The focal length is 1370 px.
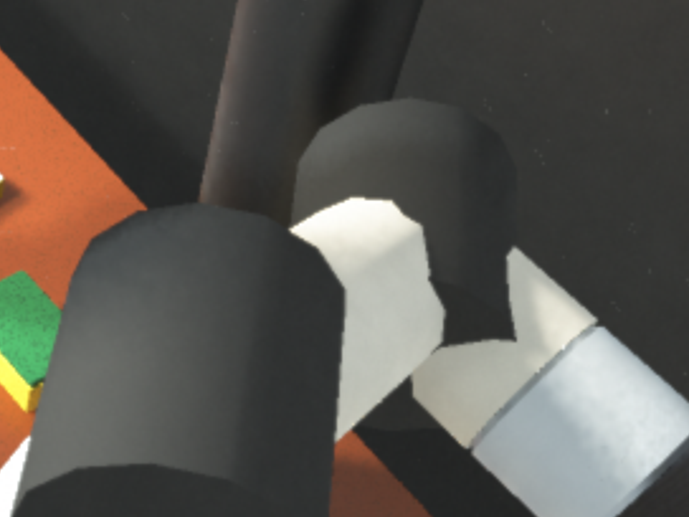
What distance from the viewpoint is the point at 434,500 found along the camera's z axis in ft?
4.848

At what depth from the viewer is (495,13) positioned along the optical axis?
1187 millimetres

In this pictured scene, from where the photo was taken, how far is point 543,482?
52.5cm

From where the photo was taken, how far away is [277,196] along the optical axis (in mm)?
658
